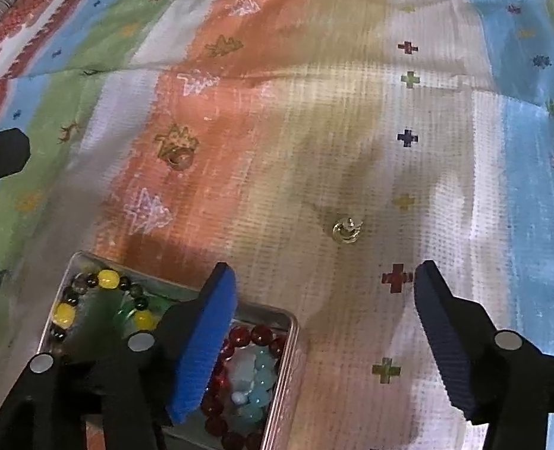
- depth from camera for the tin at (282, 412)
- 16 cm
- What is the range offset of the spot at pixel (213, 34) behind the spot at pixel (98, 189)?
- 7 cm
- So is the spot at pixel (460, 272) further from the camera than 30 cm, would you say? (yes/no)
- no
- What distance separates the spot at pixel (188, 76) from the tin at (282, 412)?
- 29 cm
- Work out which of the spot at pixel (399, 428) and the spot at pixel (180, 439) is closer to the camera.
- the spot at pixel (399, 428)
